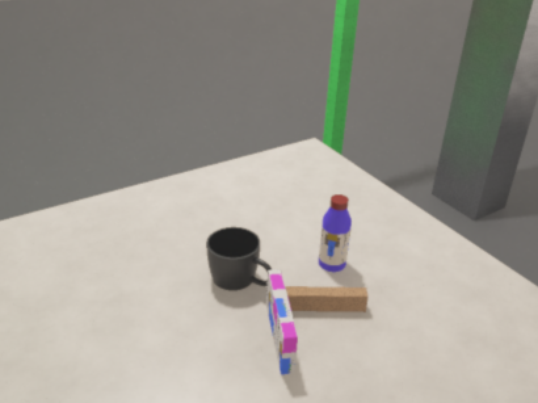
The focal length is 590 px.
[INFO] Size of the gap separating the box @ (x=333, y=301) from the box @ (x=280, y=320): 0.7 cm
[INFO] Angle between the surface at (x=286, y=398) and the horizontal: 0 deg
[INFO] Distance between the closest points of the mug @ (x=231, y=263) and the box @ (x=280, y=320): 1.3 cm
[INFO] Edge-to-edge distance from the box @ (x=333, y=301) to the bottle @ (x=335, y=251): 7.6 cm
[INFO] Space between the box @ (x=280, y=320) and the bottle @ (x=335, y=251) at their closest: 11.7 cm
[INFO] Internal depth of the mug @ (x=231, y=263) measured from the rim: 6.8 cm
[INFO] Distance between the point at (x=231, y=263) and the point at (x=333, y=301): 16.8 cm
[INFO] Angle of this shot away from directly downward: 57 deg
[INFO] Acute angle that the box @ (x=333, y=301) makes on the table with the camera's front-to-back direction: 88 deg
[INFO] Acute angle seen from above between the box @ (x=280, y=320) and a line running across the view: 82 deg
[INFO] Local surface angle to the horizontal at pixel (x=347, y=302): 87 deg
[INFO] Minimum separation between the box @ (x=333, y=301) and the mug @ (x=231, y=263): 2.1 cm
